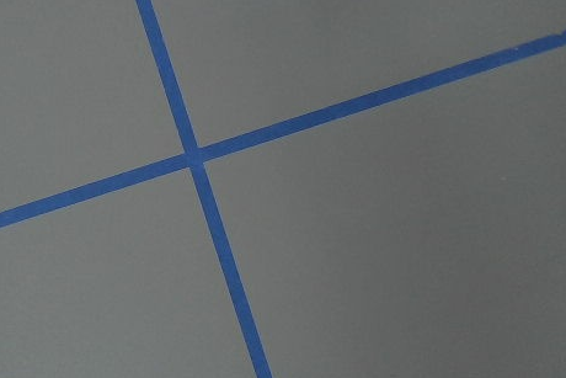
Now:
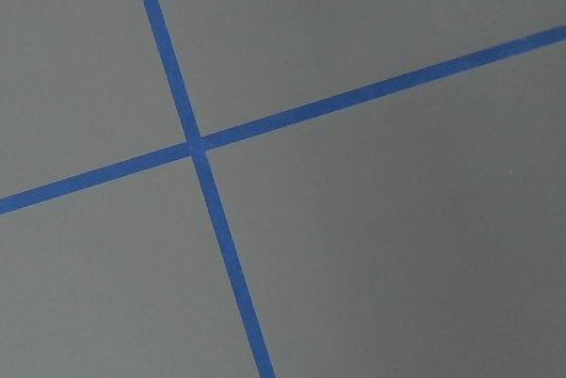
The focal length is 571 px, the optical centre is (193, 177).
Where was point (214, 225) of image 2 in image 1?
[213, 235]
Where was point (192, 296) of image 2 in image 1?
[192, 304]
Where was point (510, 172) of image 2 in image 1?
[504, 180]
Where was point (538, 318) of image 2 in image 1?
[535, 323]
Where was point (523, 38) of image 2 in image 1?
[515, 47]
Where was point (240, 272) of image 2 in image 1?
[239, 281]
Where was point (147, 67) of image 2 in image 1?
[145, 80]
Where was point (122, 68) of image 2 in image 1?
[121, 82]
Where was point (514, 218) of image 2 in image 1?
[510, 225]
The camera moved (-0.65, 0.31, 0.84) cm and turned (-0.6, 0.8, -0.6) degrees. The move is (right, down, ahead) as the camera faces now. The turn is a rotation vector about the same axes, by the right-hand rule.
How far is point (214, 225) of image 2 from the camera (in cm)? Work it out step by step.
In image 1: (213, 235)
Lens distortion: small
With the camera's turn undone = (213, 235) rotated by (0.6, -0.8, 0.6) degrees = (204, 229)
Shift in x = 204 - 214 = -10 px
Pixels from centre = 204 - 193 = 11 px
Depth = (focal length * move right - pixels from centre * move ahead) / shift = (571 * (-0.65) - 11 * 0.84) / (-10) = (-371.15 - 9.24) / (-10) = -380.39 / (-10) = 38.0 cm
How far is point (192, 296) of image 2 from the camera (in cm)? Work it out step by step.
In image 1: (192, 304)
Lens distortion: small
With the camera's turn undone = (192, 304) rotated by (0.6, -0.8, 0.6) degrees = (183, 298)
Shift in x = 183 - 192 = -9 px, too small to triangulate
Estimated depth ~ 38.2 cm
